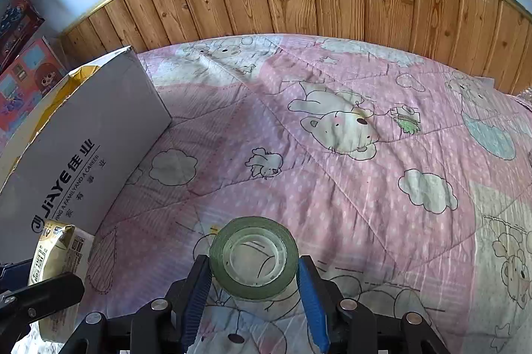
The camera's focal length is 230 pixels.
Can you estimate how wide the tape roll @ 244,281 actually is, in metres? 0.05 metres.
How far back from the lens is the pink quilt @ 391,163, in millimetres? 184 millimetres.
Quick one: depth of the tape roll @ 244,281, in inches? 5 inches.
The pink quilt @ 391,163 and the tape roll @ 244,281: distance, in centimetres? 17 centimetres.
